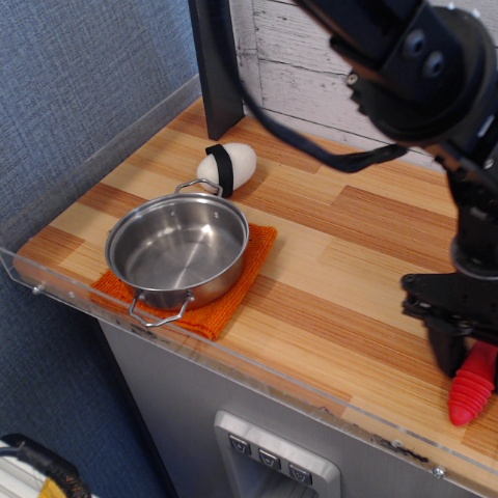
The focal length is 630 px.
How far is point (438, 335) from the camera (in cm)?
37.8
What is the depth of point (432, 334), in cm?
38.1
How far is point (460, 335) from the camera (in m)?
0.408
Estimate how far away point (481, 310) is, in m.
0.346
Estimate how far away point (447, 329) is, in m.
0.372
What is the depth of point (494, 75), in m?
0.203
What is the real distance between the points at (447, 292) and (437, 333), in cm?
2.7
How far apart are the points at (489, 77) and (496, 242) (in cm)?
11.7
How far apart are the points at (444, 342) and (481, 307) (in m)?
0.045
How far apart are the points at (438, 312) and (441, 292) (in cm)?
1.5
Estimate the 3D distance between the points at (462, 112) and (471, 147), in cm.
3.8
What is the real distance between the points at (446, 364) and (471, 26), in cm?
24.0
